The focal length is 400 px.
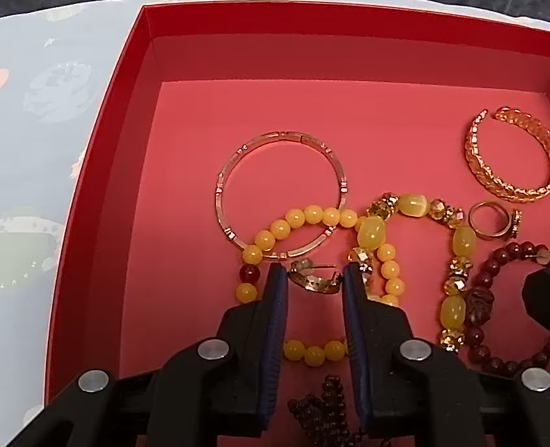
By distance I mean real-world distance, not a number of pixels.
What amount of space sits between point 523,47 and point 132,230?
0.219 meters

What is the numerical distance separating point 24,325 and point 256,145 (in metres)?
0.132

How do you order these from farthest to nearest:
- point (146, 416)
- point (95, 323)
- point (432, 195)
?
point (432, 195) > point (95, 323) > point (146, 416)

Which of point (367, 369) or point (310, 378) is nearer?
point (367, 369)

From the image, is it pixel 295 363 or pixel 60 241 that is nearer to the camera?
pixel 295 363

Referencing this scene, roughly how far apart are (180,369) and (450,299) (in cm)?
10.9

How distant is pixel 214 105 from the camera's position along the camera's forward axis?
0.190 metres

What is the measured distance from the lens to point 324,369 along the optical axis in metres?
0.137

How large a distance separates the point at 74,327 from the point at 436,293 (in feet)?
0.431

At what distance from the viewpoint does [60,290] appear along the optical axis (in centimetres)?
10.0

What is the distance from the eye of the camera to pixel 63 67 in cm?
20.8

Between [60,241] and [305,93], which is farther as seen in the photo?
[305,93]

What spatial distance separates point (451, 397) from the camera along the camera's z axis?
65mm

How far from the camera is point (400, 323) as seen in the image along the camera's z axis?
9.2cm

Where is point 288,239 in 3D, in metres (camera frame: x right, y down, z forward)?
(0.005, 0.006, 0.159)

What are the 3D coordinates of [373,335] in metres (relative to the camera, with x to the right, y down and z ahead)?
(0.022, 0.026, 0.087)

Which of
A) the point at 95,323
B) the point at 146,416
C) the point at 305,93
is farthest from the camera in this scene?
the point at 305,93

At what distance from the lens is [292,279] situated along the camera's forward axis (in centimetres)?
14.1

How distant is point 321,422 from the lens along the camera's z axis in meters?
0.121

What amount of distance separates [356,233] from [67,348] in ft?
0.364

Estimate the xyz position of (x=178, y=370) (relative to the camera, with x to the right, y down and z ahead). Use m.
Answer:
(-0.020, 0.031, 0.077)

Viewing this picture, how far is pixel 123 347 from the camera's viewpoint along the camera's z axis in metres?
0.139

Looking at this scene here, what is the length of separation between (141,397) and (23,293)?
10.6 cm
